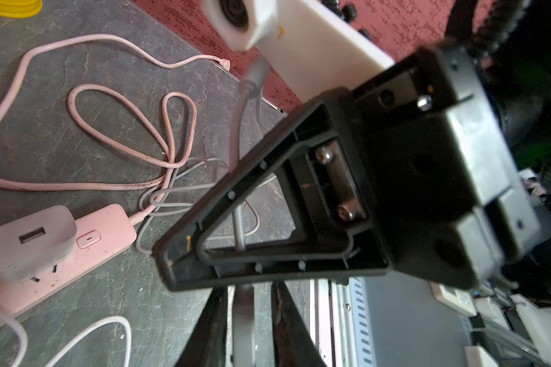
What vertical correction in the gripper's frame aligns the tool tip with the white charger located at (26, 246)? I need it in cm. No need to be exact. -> 3 cm down
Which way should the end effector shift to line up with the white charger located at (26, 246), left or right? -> left
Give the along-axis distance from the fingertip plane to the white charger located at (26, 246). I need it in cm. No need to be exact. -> around 5 cm
